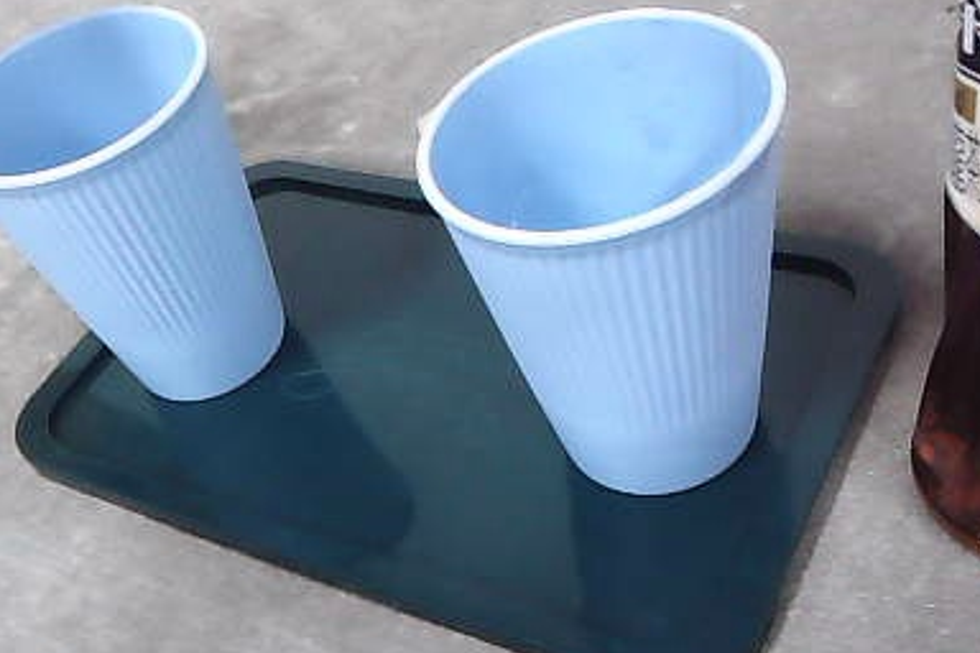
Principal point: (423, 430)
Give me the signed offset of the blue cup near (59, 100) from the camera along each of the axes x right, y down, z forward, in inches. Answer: -4.6, -4.2, 14.7
